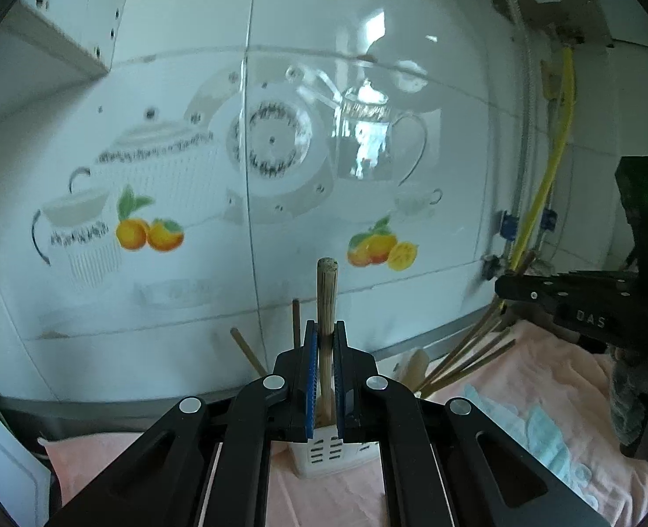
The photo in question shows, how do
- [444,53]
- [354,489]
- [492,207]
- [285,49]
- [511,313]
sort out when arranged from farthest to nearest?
[511,313] > [492,207] > [354,489] > [444,53] > [285,49]

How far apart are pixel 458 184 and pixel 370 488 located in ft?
1.377

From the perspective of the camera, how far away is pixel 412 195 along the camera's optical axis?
0.292 metres

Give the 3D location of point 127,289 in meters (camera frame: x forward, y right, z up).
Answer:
(0.206, -0.186, -0.025)

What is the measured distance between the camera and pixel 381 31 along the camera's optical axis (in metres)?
0.200

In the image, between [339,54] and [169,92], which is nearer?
[169,92]

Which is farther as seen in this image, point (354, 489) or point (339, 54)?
point (354, 489)

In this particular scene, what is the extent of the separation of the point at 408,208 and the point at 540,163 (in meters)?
0.379

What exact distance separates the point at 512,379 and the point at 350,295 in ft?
1.320

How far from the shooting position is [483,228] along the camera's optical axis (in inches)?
14.52

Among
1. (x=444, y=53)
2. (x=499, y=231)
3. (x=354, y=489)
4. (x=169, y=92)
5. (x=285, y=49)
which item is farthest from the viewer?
(x=499, y=231)

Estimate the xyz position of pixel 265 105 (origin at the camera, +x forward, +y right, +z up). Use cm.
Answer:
(19.8, -5.0, 13.3)

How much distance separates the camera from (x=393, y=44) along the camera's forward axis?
0.211 meters

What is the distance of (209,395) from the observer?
0.284 m

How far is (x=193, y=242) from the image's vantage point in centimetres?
21.9

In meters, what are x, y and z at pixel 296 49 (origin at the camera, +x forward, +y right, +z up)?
(0.184, -0.025, 0.189)

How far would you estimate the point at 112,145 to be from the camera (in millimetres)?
157

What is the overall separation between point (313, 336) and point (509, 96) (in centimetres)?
46.5

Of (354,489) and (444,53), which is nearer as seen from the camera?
(444,53)

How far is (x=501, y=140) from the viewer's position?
319mm

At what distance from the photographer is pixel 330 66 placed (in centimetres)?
20.2

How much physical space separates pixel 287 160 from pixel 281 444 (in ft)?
1.130

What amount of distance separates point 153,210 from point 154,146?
2.13 inches
